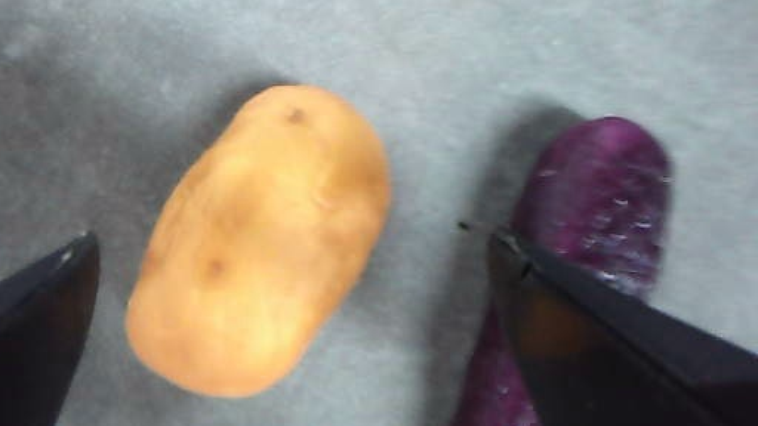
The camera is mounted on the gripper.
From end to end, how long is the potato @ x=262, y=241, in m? 0.093
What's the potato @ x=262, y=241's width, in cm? 5.6
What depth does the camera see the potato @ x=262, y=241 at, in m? 0.175
